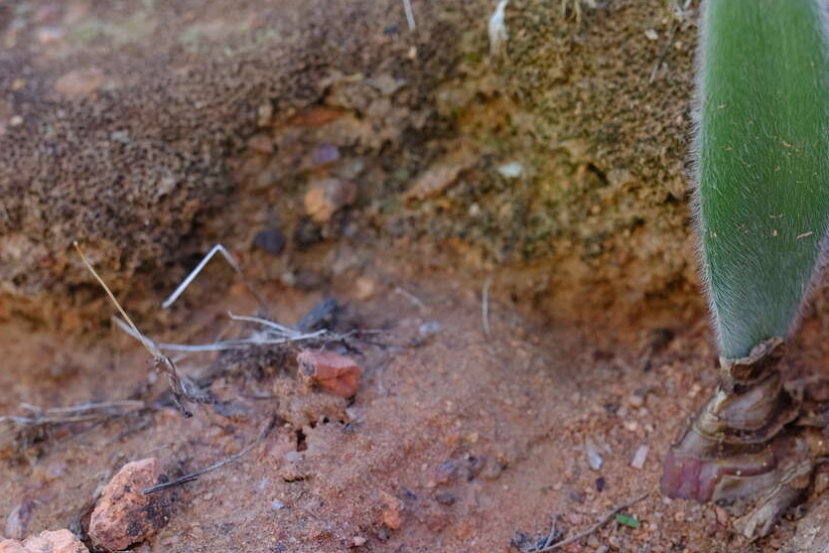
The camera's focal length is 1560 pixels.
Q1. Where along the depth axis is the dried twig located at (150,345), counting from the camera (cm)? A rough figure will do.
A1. About 18 cm

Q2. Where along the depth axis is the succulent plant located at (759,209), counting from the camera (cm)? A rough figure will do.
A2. About 15 cm

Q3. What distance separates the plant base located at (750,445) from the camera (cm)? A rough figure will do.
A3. About 17 cm

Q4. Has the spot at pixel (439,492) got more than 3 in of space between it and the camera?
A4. Yes

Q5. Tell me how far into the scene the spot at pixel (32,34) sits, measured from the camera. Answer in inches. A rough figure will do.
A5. About 8 in

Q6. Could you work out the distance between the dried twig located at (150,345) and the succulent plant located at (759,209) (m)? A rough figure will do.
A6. About 0.07 m

